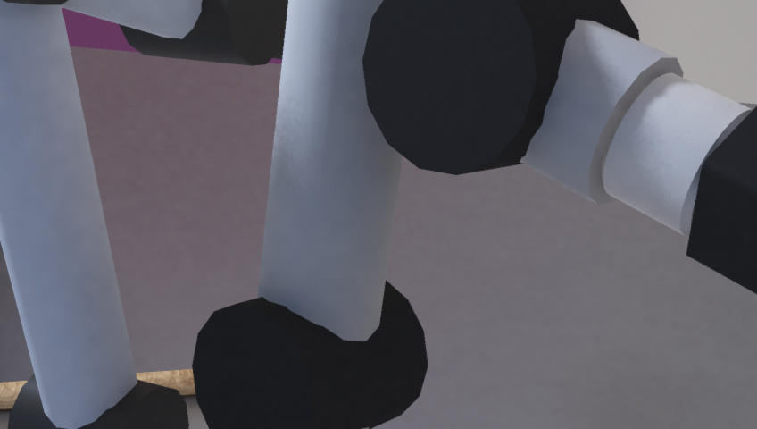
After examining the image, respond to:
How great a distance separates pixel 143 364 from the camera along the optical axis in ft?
3.563

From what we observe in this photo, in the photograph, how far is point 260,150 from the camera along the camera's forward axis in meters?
2.530

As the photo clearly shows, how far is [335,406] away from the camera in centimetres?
51.8

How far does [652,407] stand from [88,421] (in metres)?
0.645

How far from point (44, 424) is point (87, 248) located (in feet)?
0.407

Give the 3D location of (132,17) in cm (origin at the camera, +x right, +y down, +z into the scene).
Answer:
(-13.7, -11.0, 57.3)

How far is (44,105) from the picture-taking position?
0.516 m

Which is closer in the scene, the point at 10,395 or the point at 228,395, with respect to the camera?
the point at 228,395

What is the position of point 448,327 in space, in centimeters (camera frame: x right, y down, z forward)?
(8.7, 14.0, 126.7)

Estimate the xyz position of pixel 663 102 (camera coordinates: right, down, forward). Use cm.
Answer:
(11.1, -4.4, 39.9)

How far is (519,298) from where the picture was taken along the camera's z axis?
55.40 inches

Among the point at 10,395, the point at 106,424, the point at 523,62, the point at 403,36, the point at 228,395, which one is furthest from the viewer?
the point at 10,395

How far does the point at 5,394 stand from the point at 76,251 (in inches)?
17.69

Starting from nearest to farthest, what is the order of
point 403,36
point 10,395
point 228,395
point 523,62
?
point 523,62 < point 403,36 < point 228,395 < point 10,395

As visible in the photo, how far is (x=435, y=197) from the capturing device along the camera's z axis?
2082 mm

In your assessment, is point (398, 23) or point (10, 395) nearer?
point (398, 23)

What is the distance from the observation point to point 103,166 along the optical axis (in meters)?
2.190

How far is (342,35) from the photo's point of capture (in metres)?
0.486

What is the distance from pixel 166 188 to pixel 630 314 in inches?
39.50

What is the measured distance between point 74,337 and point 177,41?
0.186 meters

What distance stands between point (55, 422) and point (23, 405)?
0.030 m

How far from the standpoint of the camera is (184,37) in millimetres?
616
